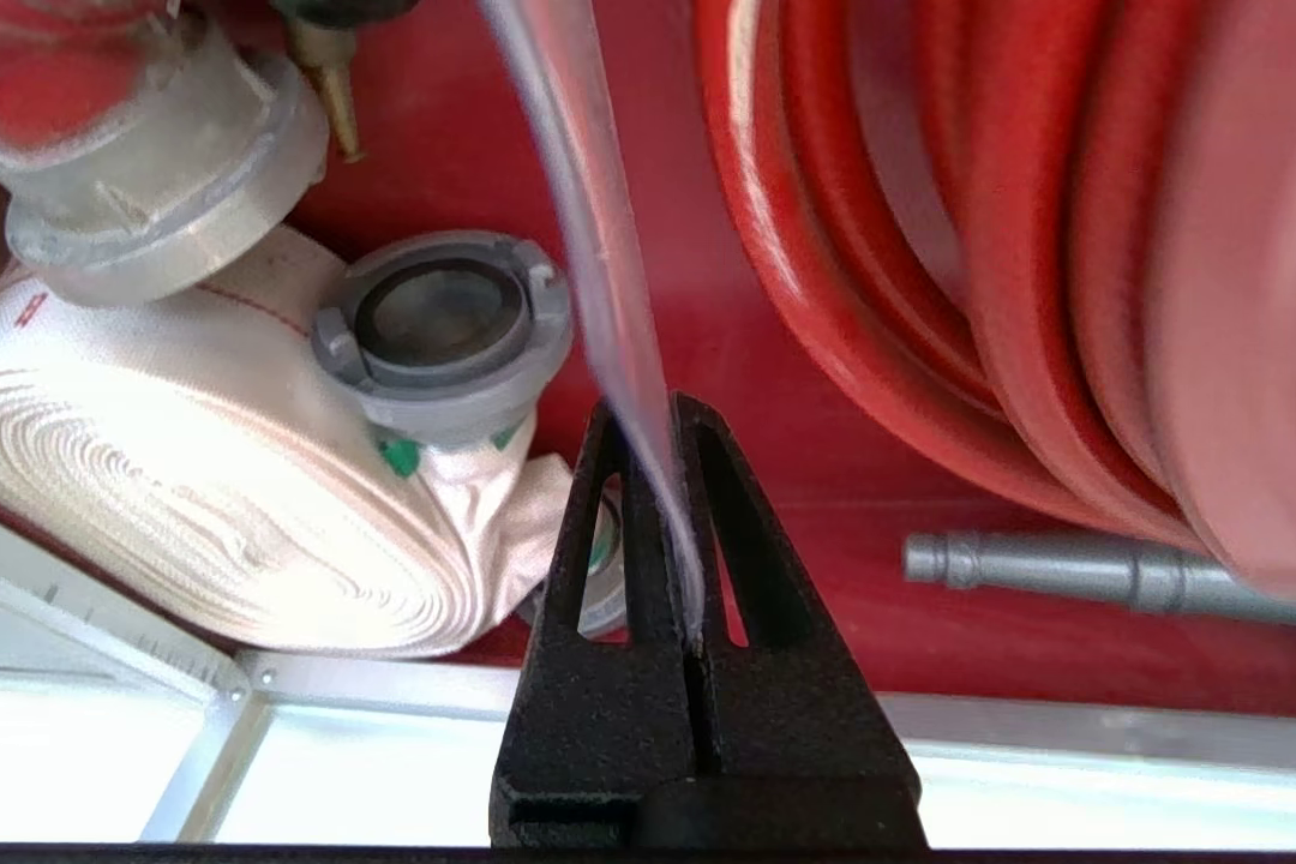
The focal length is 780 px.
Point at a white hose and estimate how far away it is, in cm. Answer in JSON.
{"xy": [147, 421], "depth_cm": 29.6}
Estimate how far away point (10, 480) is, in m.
0.335
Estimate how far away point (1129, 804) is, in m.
0.347
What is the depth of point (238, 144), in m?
0.233
